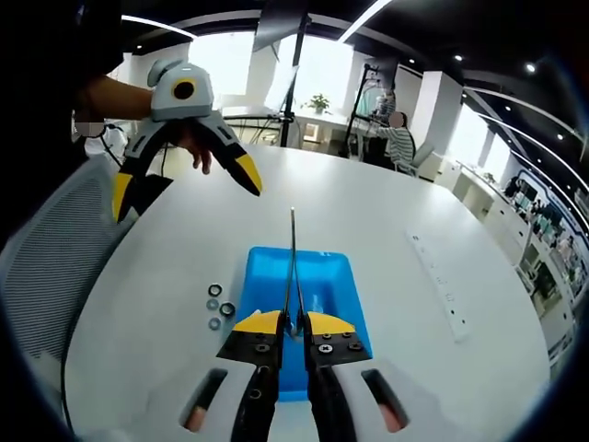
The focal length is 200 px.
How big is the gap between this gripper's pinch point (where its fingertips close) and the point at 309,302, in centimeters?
11.6

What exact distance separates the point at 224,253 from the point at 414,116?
4.601 meters

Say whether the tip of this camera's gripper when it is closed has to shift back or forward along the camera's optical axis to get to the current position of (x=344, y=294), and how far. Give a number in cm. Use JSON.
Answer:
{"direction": "forward", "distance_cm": 9.3}

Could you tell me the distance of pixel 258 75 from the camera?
95.97 inches

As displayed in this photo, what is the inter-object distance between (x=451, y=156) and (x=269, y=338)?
4999 millimetres

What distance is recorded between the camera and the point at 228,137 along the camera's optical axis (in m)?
0.202

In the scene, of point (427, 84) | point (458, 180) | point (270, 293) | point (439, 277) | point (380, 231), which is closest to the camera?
point (270, 293)

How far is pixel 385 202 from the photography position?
0.510 meters

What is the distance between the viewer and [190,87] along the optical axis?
14.5cm

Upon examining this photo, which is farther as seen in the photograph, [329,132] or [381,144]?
[329,132]

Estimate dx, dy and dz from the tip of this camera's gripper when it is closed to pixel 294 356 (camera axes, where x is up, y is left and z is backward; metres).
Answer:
(-0.080, 0.006, -0.050)

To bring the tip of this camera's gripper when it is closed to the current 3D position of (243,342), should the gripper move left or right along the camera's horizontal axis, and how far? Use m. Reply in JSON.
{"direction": "left", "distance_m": 0.027}

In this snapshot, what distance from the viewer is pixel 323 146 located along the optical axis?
2919 mm

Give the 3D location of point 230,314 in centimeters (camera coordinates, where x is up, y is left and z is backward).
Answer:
(-10.6, 7.7, -20.4)

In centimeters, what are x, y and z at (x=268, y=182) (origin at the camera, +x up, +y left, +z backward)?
(10.6, 6.9, -47.7)

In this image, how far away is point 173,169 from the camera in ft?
6.710

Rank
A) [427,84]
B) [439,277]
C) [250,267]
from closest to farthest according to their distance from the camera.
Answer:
1. [250,267]
2. [439,277]
3. [427,84]

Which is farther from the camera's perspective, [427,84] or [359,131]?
[427,84]

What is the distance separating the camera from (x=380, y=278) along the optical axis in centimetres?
28.7

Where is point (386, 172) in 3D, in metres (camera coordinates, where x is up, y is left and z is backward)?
(0.224, -0.387, -0.744)

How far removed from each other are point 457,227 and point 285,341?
2.123ft

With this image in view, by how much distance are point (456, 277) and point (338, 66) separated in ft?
13.440

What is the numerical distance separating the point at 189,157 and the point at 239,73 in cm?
164.2

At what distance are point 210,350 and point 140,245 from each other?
0.699 ft

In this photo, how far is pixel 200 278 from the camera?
23.4 centimetres

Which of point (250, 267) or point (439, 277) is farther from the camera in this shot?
point (439, 277)

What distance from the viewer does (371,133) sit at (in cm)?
192.9
